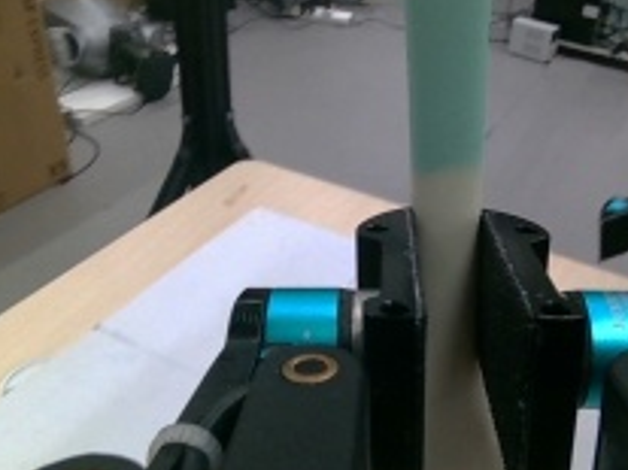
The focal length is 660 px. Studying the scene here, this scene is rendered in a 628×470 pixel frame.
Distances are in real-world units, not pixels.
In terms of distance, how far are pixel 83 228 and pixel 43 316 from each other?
1.319 metres

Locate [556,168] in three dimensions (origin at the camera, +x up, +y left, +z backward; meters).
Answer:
(0.222, -0.808, -2.117)

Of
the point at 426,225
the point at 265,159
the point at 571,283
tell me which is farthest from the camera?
the point at 265,159

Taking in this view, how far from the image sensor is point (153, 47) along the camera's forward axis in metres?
2.368

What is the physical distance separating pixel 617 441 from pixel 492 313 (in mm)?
29

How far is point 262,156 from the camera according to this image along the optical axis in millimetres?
2134

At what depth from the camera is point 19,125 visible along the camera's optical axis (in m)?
1.760

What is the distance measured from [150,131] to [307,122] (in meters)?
0.534

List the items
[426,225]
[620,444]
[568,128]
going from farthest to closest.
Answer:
1. [568,128]
2. [426,225]
3. [620,444]

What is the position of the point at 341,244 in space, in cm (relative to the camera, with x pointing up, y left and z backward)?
(-0.8, -2.6, -58.0)

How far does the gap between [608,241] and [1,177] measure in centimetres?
173.2

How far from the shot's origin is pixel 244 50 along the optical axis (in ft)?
9.774

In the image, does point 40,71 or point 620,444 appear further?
point 40,71

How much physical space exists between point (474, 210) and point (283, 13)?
3542 mm

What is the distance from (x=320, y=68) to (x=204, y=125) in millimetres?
1476

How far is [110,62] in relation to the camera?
2449 mm

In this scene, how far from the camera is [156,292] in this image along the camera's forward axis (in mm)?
522

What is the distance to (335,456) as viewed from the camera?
0.181ft

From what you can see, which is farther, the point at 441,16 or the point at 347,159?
the point at 347,159

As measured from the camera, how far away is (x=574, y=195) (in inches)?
77.49

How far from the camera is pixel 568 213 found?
1.877m

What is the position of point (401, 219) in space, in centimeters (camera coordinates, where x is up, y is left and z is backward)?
(0.2, -1.4, -10.0)
